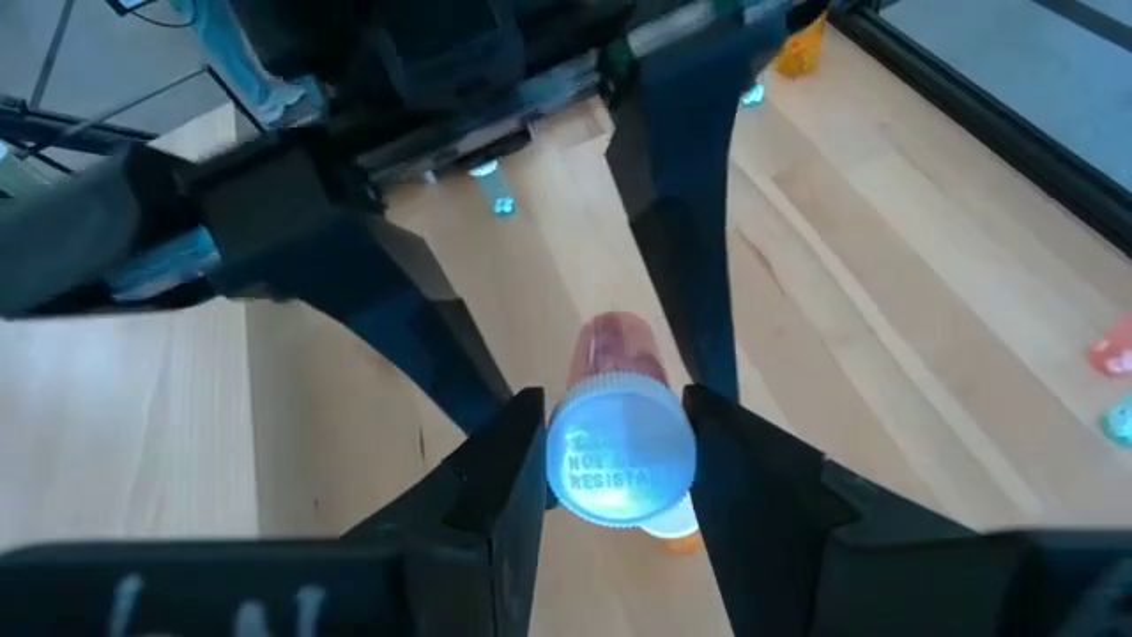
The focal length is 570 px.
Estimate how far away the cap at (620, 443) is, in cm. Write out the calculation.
Physical size ≈ 2.9 cm
Edge pixels: (620, 372), (620, 526)
Size in the image = 526 − 372 = 154 px
Depth = focal length × physical size ÷ size in the image = 570 × 2.9 ÷ 154 = 10.7 cm
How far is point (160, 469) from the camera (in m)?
0.290
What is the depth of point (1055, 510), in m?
0.309
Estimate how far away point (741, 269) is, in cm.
43.8
